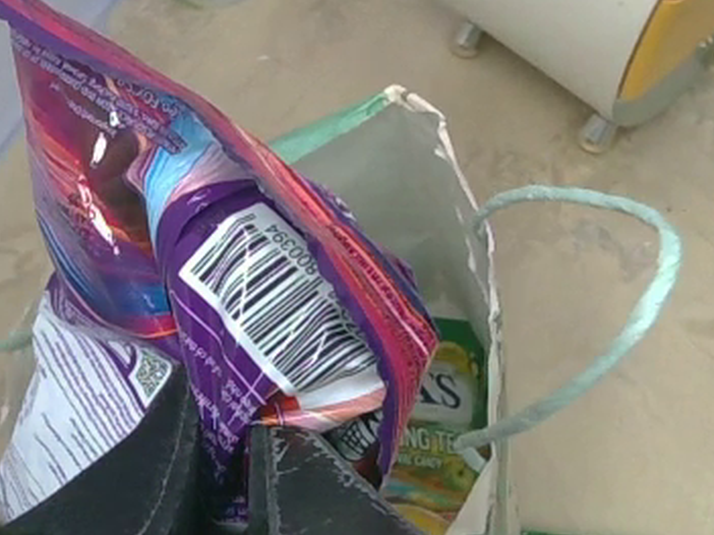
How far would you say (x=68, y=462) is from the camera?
0.147 m

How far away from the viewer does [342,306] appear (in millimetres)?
118

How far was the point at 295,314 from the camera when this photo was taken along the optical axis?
0.118 m

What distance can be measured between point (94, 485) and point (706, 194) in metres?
0.571

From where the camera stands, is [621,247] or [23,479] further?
[621,247]

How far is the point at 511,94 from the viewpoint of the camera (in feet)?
2.027

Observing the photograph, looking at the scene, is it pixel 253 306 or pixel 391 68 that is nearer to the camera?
pixel 253 306

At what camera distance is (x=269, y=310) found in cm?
11.8

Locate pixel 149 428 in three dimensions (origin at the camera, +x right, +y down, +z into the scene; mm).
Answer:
(-28, 22, 107)

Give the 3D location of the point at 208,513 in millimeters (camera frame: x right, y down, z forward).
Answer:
(-19, 31, 99)

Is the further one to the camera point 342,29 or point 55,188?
point 342,29

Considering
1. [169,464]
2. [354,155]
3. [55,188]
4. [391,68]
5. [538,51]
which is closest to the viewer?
[169,464]

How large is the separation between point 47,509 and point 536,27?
0.487 meters

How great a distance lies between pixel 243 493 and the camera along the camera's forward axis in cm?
10.9

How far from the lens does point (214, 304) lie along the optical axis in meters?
0.119

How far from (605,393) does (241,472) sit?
43.9cm

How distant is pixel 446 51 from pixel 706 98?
19.8 centimetres

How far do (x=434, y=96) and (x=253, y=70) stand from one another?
14.5 centimetres

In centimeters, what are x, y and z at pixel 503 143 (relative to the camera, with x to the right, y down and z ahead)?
(10.7, -9.2, 59.8)

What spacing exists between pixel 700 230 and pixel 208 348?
51.8 cm

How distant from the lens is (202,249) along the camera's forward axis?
122 mm

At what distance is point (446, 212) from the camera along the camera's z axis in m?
0.281

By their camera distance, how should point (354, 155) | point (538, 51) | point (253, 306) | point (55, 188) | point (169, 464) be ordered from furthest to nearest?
point (538, 51) > point (354, 155) > point (55, 188) > point (253, 306) > point (169, 464)
